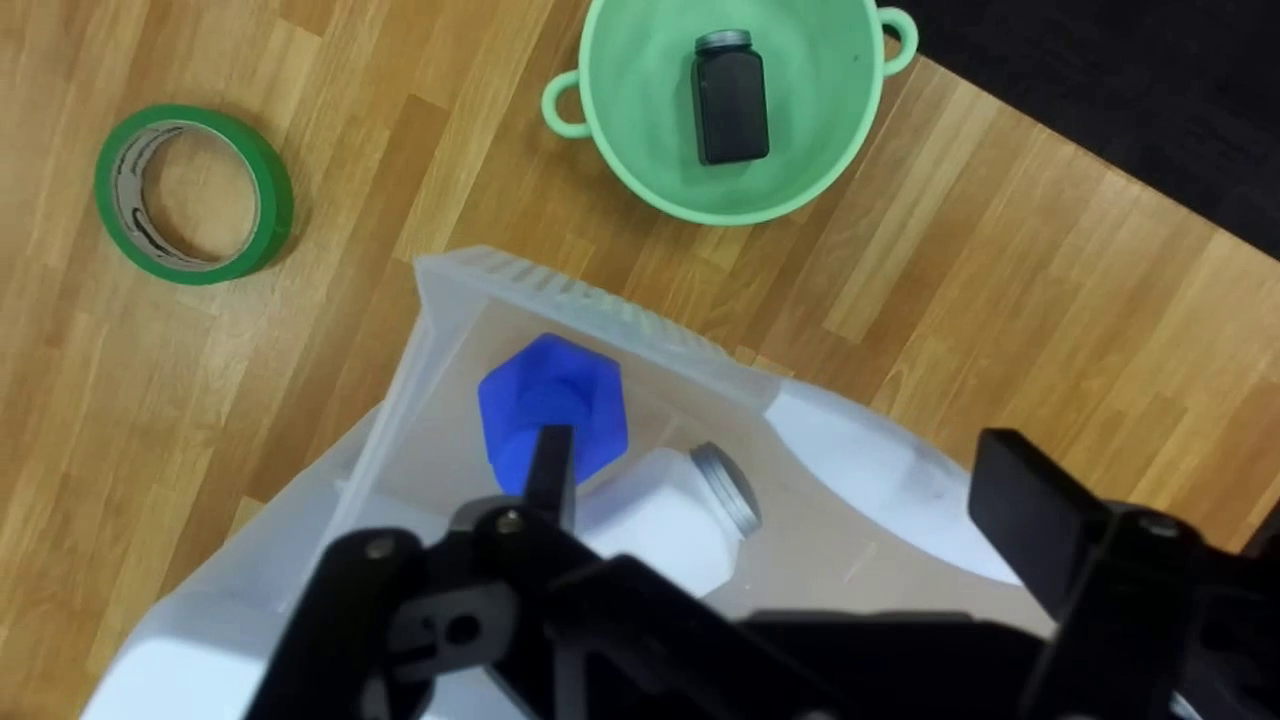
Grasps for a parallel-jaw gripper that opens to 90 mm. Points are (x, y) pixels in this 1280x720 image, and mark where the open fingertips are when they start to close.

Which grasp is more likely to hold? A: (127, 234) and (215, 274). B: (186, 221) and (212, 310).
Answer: B

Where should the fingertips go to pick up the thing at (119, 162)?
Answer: [[186, 87], [196, 150]]

